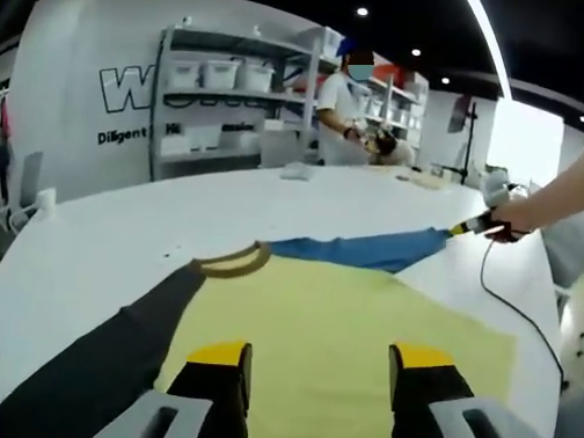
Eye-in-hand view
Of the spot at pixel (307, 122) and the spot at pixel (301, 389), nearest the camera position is the spot at pixel (301, 389).
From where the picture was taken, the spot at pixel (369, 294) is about 1.1ft away.
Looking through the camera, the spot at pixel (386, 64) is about 12.4ft away.
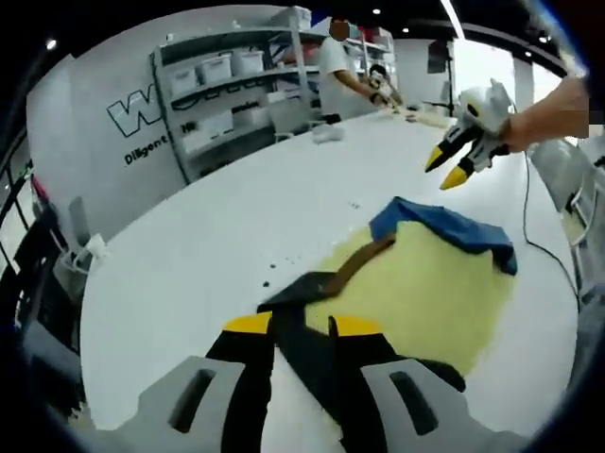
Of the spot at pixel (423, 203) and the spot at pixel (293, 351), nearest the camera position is the spot at pixel (293, 351).
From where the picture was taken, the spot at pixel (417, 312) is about 0.7ft away.
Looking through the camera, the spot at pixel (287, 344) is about 0.7ft away.
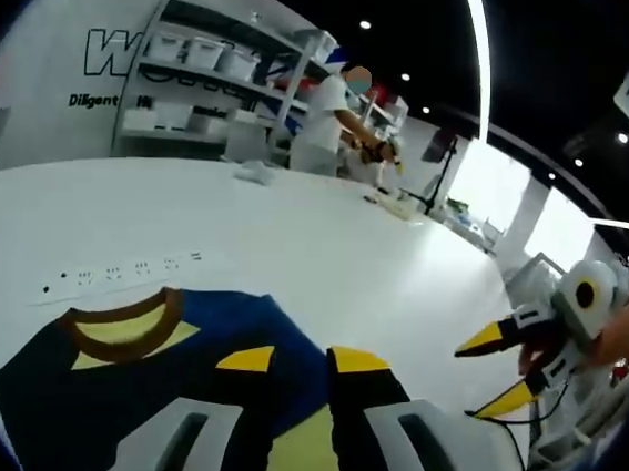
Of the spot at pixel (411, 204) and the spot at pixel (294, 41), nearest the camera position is the spot at pixel (411, 204).
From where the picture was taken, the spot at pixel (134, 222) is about 1.0ft away.
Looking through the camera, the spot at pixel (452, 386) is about 0.8ft away.
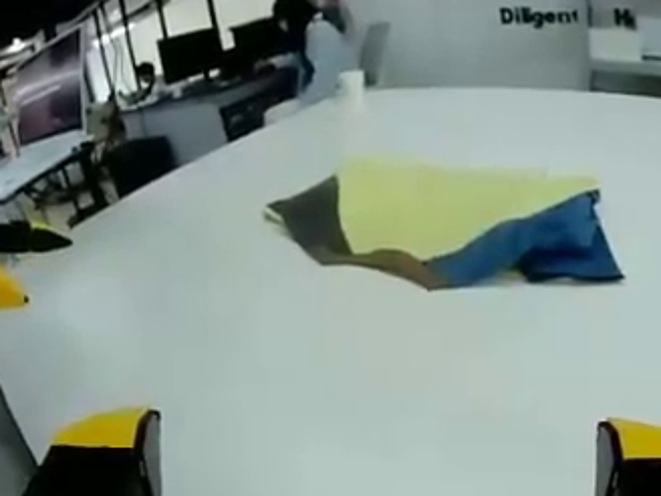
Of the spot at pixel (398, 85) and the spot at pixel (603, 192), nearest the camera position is the spot at pixel (603, 192).
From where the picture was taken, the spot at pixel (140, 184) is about 9.2ft away.
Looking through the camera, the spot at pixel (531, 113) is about 2.5ft away.
